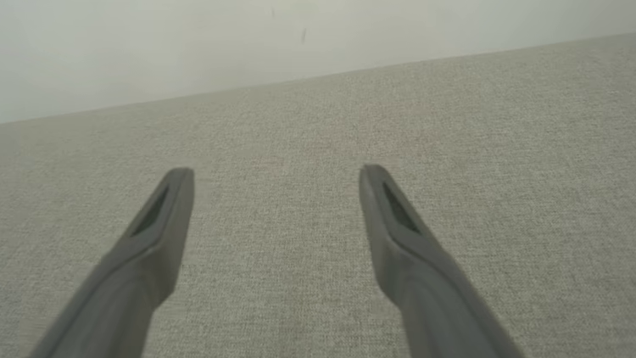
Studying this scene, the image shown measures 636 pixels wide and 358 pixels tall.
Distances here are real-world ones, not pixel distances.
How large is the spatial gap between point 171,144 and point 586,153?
0.291 metres

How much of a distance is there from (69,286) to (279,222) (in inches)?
4.91

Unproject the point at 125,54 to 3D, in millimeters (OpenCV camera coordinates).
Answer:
(-285, -186, 595)

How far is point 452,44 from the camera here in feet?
1.780

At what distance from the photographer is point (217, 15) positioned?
1.809ft

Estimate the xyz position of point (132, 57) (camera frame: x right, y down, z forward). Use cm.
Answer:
(-27.5, -18.2, 59.6)

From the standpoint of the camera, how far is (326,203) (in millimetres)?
240

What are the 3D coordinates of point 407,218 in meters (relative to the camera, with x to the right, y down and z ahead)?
(0.020, 0.009, 0.095)

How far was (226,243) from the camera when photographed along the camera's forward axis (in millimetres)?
230

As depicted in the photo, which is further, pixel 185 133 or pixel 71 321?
pixel 185 133

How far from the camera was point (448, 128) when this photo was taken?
280 mm

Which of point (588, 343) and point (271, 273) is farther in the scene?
point (271, 273)

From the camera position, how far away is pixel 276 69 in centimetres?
58.6

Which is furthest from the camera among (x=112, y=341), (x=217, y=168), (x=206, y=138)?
(x=206, y=138)

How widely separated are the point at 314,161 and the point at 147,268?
0.200 m

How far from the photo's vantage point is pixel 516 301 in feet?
0.572

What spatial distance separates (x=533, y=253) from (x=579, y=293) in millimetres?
24

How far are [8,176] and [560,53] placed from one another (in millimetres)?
493

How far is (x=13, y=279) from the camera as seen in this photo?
0.787ft

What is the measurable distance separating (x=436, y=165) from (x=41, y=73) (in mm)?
654

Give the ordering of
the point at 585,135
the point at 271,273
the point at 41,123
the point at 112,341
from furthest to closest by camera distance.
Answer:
the point at 41,123
the point at 585,135
the point at 271,273
the point at 112,341

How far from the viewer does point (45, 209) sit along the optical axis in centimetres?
29.1

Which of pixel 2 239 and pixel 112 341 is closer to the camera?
pixel 112 341
